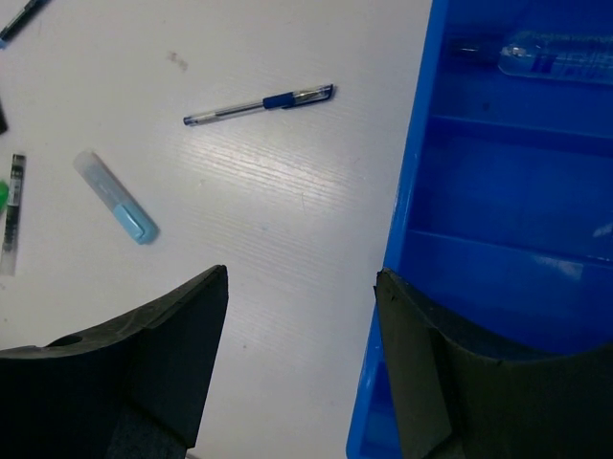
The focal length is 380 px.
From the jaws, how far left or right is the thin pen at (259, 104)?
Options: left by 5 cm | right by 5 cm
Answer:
left by 5 cm
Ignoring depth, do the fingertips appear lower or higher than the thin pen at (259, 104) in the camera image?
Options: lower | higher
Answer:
lower
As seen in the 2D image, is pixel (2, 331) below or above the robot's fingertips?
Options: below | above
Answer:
below
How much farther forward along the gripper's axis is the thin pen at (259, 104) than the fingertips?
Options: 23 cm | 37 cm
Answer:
23 cm
